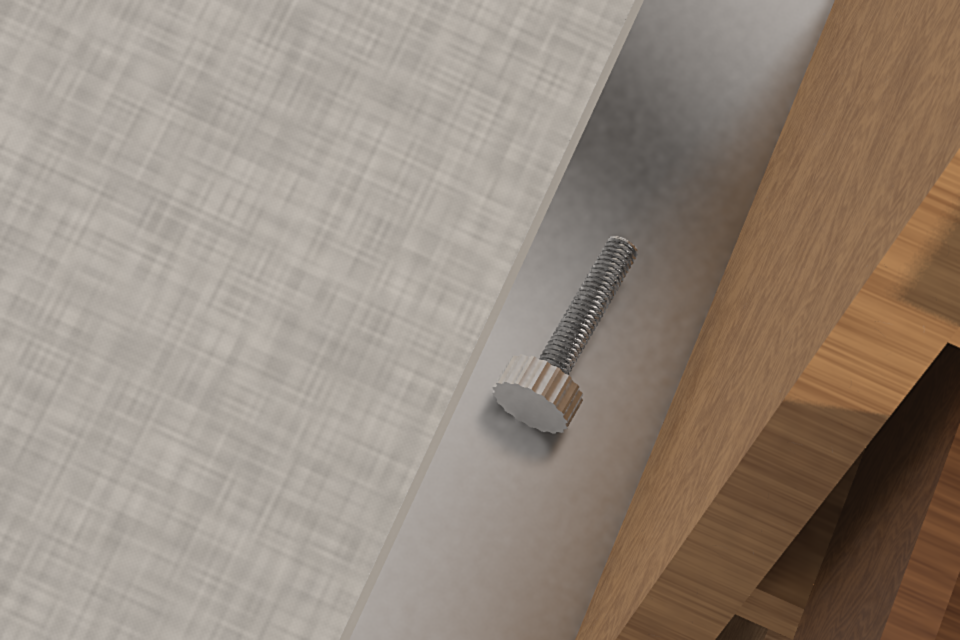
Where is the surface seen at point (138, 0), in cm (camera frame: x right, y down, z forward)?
(-14.8, -13.9, 163.0)

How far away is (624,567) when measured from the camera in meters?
0.79

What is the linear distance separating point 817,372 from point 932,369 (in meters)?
0.06

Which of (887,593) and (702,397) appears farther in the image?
(702,397)

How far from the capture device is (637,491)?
0.85 meters

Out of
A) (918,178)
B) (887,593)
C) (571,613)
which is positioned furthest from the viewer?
(571,613)

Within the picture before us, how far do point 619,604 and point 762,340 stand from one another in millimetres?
85

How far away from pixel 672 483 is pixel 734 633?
0.04 metres

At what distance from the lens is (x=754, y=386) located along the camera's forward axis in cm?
67.4

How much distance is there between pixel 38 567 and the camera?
1526mm

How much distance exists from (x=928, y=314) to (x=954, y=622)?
13.2 cm

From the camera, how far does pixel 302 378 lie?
1.58 m

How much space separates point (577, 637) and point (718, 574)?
0.15m

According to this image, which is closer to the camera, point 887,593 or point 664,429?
point 887,593

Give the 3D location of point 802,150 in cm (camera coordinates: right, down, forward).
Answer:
(6.9, -3.6, 80.5)

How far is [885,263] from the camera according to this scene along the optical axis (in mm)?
559

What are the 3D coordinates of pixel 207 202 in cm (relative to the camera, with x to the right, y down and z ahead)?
(-11.6, -5.0, 160.0)

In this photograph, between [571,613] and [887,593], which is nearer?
[887,593]

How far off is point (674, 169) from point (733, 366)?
0.511ft

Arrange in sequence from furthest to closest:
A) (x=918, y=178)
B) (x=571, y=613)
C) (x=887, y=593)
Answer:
1. (x=571, y=613)
2. (x=887, y=593)
3. (x=918, y=178)

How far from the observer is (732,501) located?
654 mm

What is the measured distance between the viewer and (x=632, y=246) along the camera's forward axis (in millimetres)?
863

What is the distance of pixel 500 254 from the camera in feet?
5.30
